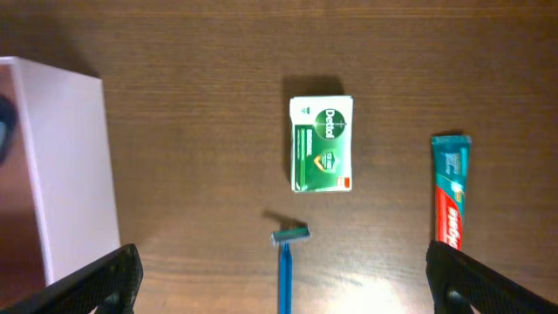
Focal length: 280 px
The square white-walled cardboard container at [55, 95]: left or right of the hand?
left
How much more must the gripper move forward for its fingers to be level with the square white-walled cardboard container? Round it. Spell it out.
six inches
camera image wise should i go up or down to be aiming at the square white-walled cardboard container
up
